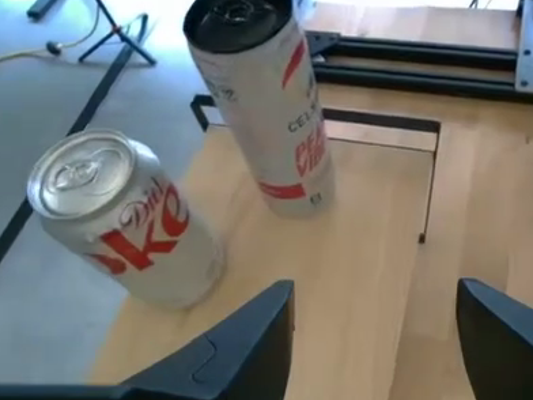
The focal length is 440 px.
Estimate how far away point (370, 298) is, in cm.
29.3
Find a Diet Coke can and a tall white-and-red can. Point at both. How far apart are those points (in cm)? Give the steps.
Diet Coke can: pixel (131, 217), depth ≈ 22.3 cm
Tall white-and-red can: pixel (265, 94), depth ≈ 21.4 cm
Gap across the image ≈ 9.2 cm
Depth gap = 22.3 - 21.4 = 0.9 cm
Distance = √(gap across the image² + depth gap²) = √(9.2² + 0.9²) = 9.2 cm
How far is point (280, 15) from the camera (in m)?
0.205
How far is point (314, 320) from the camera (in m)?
0.290
